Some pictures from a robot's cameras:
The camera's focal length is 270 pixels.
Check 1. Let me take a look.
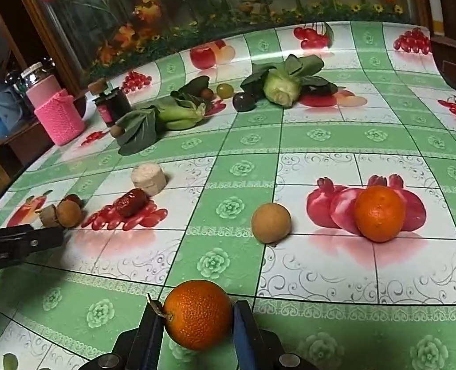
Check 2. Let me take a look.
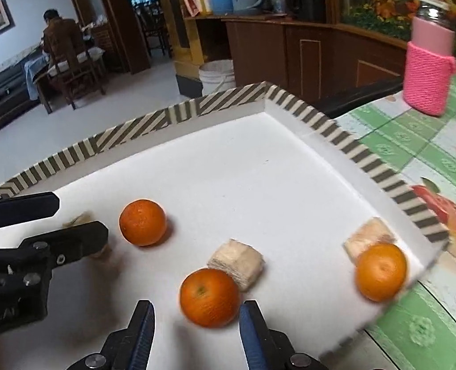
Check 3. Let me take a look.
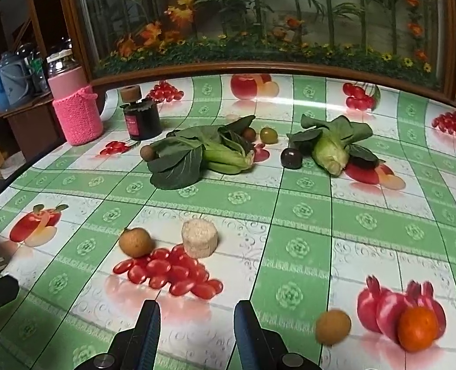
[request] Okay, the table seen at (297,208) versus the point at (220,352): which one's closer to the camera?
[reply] Of the two, the table seen at (297,208) and the point at (220,352), the one nearest the camera is the point at (220,352).
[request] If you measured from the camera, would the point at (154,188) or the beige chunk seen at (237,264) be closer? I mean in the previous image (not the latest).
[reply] Of the point at (154,188) and the beige chunk seen at (237,264), the camera is closer to the beige chunk seen at (237,264).
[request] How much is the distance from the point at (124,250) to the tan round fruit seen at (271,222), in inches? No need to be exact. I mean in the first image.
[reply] Taking depth into account, the point at (124,250) and the tan round fruit seen at (271,222) are 4 inches apart.
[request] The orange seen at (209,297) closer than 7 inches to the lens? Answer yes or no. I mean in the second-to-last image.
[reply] yes
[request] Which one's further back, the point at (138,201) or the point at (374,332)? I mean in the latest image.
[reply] Checking the point at (138,201) against the point at (374,332), the farther from the camera turns out to be the point at (138,201).
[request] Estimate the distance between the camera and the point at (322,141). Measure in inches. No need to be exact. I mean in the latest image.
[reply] Looking through the camera, the point at (322,141) is about 13 inches away.
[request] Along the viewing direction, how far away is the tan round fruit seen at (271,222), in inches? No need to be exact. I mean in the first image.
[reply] Measured from the camera, the tan round fruit seen at (271,222) is 6 inches away.
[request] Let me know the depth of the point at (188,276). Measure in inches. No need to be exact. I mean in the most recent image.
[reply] The camera's distance to the point at (188,276) comes out to 8 inches.
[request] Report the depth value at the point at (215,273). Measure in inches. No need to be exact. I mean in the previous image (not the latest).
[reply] The range from the camera to the point at (215,273) is 5 inches.
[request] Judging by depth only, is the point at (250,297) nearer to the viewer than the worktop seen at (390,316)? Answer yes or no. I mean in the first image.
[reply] no
